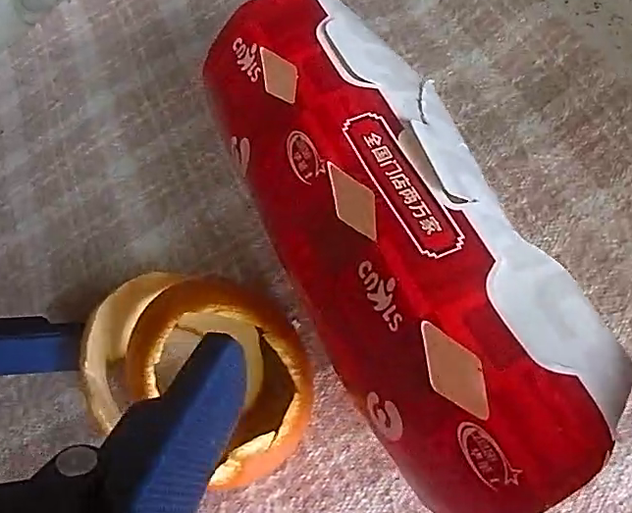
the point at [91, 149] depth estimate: 25 cm
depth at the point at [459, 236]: 12 cm
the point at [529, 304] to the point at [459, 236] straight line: 2 cm
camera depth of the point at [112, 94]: 25 cm
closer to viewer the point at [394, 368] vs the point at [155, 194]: the point at [394, 368]
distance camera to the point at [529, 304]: 11 cm
